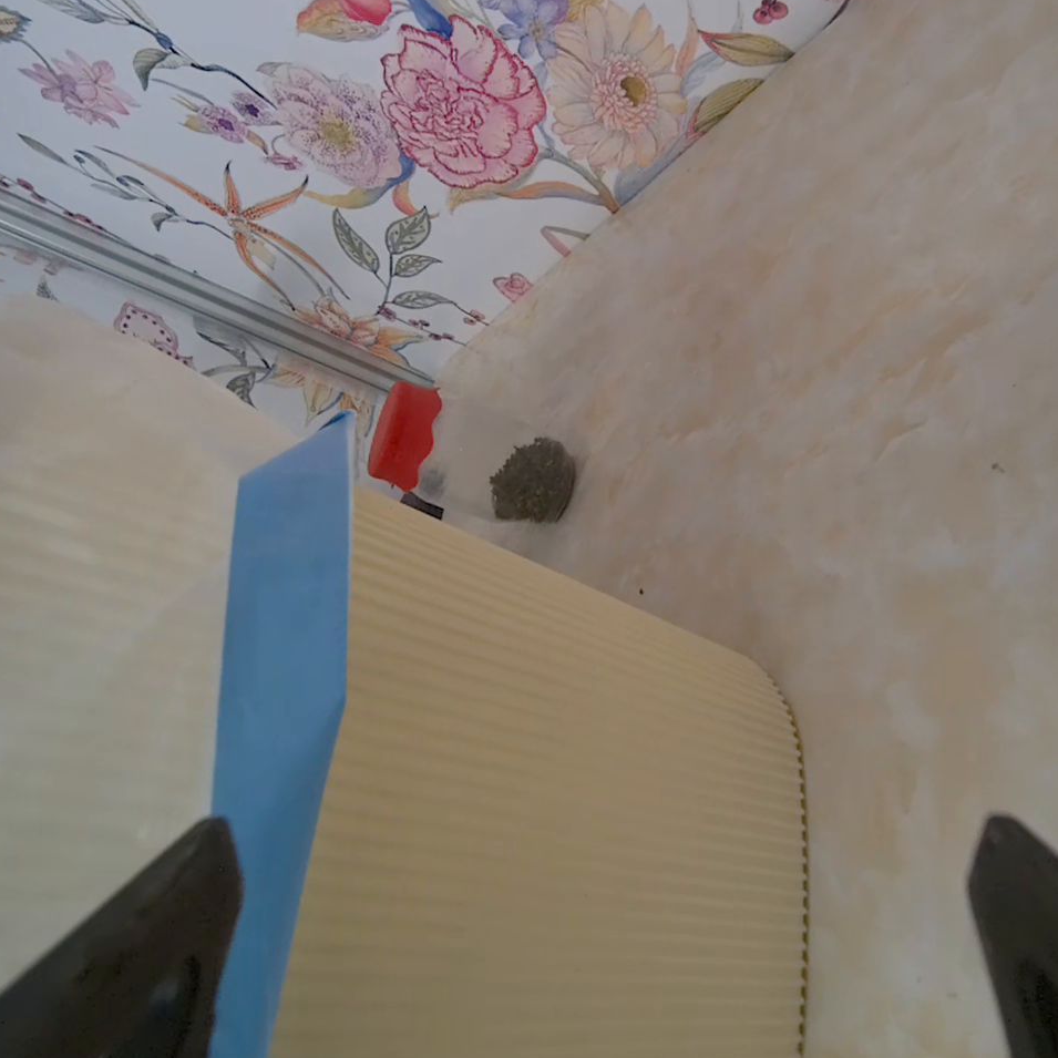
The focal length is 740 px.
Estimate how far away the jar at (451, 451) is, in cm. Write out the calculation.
True size ≈ 14.2 cm
Opposite edges: (377, 424), (570, 495)
Size in the image = sqrt((570 - 377)^2 + (495 - 424)^2) = 206 px
Distance from the camera = focal length * true size / size in the image = 740 * 14.2 / 206 = 51.0 cm
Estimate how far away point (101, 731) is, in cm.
14.2
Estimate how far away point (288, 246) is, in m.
0.78
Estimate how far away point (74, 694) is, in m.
0.14
